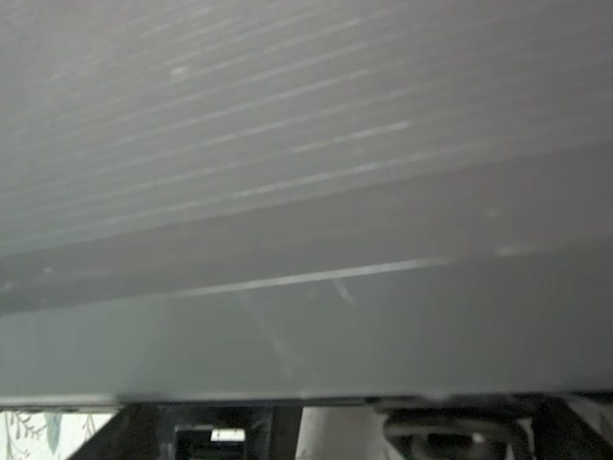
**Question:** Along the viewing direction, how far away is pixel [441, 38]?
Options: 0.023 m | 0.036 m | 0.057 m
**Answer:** 0.057 m

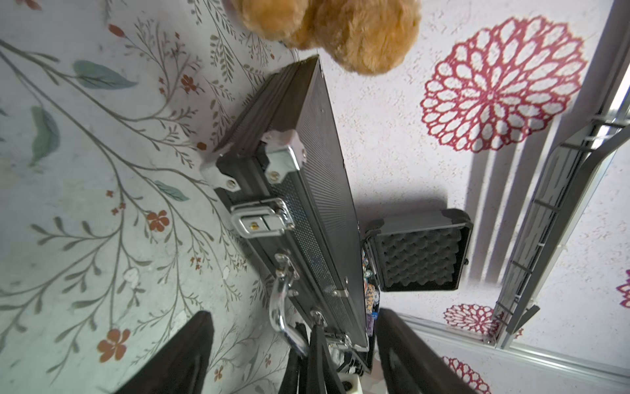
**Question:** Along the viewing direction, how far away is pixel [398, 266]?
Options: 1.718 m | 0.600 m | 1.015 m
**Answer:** 0.600 m

